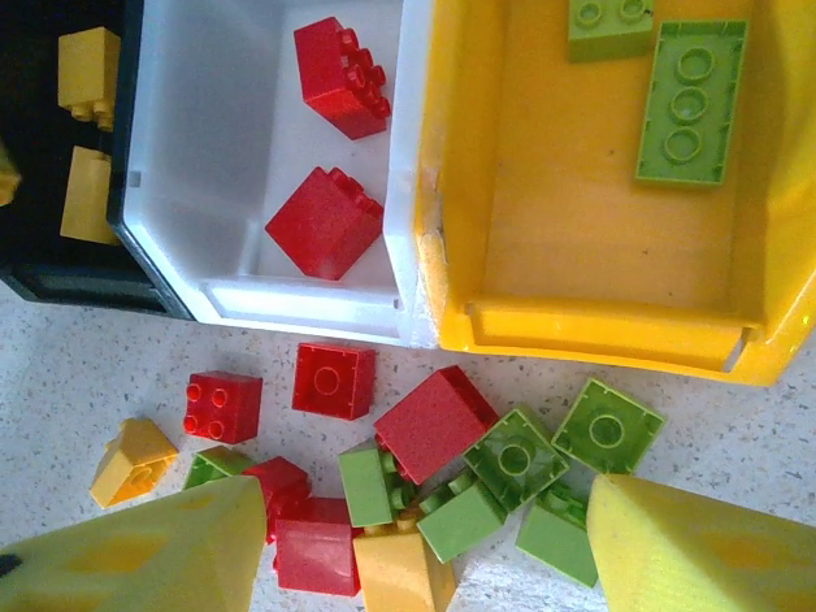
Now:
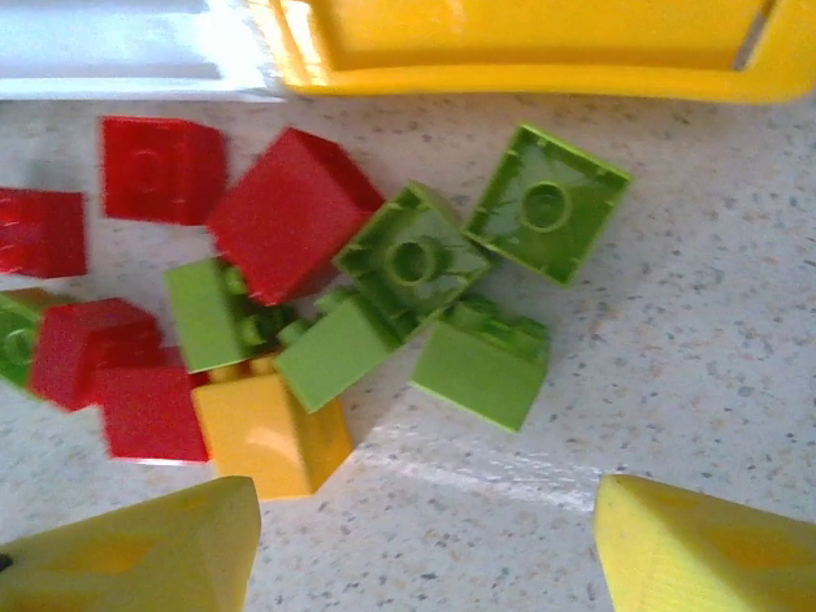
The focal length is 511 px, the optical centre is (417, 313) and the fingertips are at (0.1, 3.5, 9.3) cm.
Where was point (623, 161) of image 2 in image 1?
[656, 395]
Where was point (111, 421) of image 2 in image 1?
[282, 559]
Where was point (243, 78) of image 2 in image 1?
[413, 339]
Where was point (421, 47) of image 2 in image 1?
[533, 338]
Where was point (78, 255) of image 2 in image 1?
[255, 423]
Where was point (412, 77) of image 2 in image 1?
[525, 351]
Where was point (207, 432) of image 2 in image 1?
[358, 574]
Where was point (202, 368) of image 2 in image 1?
[362, 525]
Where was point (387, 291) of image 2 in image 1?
[497, 478]
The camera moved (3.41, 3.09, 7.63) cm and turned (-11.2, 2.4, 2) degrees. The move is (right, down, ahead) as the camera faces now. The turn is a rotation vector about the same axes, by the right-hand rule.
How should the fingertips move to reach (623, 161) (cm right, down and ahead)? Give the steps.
Same point in image 1: (656, 395)
Lens distortion: small
Corrected for the turn = (656, 395) rotated by (11.2, -2.4, -2) degrees = (629, 286)
Parallax in y = 286 - 161 = 125 px
Pixels from centre = 286 - 313 = -27 px
Depth = (focal length * move down - pixels from centre * move ahead) / parallax = (511 * 3.09 - (-27) * 7.63) / 125 = (1578.99 - (-206.01)) / 125 = 1785 / 125 = 14.3 cm
Right of the camera = (x - centre x) * depth / focal length = (623 - 417) * 14.3 / 511 = 5.8 cm
Down from the camera = (y - centre y) * depth / focal length = (161 - 313) * 14.3 / 511 = -4.3 cm
From the fingertips = (right, down, depth) - fingertips = (5.8, -4.3, 14.3) - (0.1, 3.5, 9.3) = (5.7, -7.8, 5.0) cm
Between the fingers? no
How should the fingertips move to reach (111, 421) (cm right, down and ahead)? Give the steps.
Same point in image 1: (282, 559)
Lens distortion: small
Corrected for the turn = (282, 559) rotated by (11.2, -2.4, -2) degrees = (276, 452)
Parallax in x = 276 - 111 = 165 px
Pixels from centre = 276 - 417 = -141 px
Depth = (focal length * move right - pixels from centre * move ahead) / parallax = (511 * 3.41 - (-141) * 7.63) / 165 = (1742.51 - (-1075.83)) / 165 = 2818.34 / 165 = 17.1 cm
Right of the camera: about -10.4 cm
Down from the camera: about 3.7 cm
From the fingertips = (right, down, depth) - fingertips = (-10.4, 3.7, 17.1) - (0.1, 3.5, 9.3) = (-10.5, 0.2, 7.8) cm
Between the fingers? no
